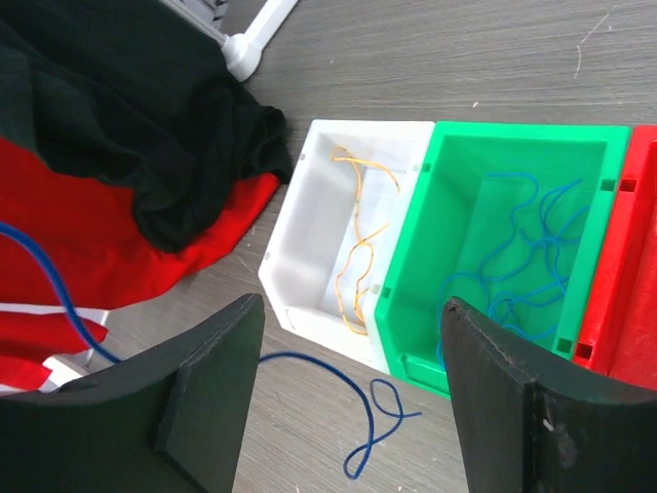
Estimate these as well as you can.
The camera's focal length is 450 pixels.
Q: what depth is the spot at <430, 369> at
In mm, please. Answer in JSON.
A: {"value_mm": 292}
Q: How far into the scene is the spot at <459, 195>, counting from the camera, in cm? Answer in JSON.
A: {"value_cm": 33}
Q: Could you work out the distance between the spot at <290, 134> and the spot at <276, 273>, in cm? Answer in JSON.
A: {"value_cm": 21}
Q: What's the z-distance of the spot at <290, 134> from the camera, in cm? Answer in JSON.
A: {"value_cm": 52}
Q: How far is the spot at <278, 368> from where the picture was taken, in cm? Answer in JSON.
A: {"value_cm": 43}
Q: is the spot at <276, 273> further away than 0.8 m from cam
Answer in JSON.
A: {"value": false}
